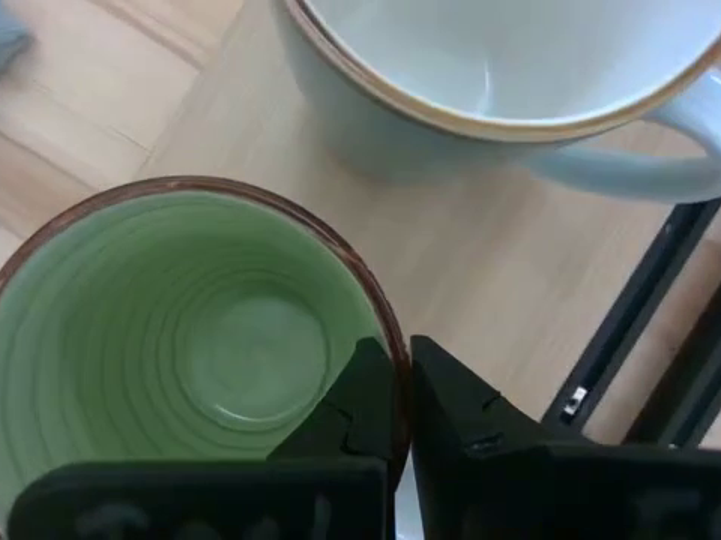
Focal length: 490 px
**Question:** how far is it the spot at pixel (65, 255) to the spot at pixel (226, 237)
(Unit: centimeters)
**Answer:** 3.5 centimeters.

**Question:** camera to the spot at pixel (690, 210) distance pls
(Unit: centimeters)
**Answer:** 23.2 centimeters.

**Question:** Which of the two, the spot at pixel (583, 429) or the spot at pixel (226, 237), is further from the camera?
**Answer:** The spot at pixel (583, 429).

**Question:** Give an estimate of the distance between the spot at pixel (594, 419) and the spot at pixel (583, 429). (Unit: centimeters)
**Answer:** 0.7 centimeters.

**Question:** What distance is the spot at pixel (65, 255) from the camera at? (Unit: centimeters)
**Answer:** 9.8 centimeters.

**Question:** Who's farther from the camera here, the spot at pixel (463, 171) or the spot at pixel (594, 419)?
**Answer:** The spot at pixel (594, 419).

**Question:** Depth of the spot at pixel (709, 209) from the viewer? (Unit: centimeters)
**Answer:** 23.1 centimeters.

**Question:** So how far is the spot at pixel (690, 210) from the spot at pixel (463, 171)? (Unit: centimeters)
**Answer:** 11.7 centimeters.

